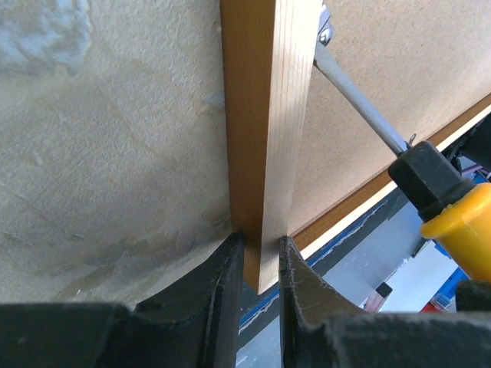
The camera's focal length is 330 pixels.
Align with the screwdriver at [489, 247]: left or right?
right
